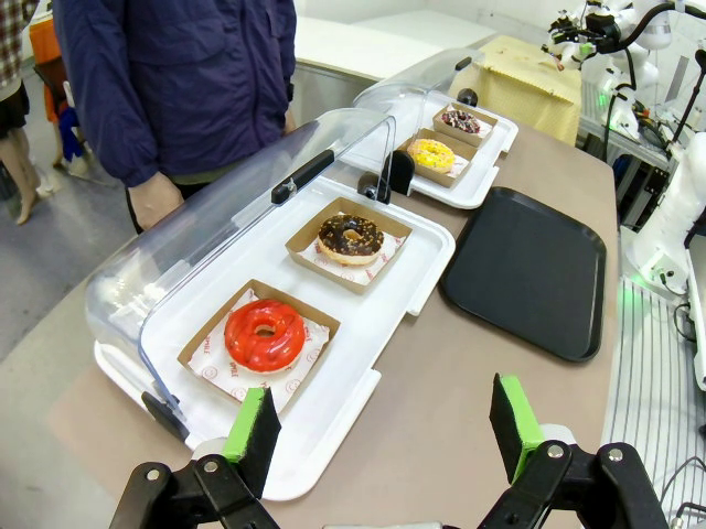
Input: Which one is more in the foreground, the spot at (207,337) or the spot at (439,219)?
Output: spot at (207,337)
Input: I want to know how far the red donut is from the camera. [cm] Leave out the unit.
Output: 44.0
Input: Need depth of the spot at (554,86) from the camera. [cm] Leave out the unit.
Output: 108.5
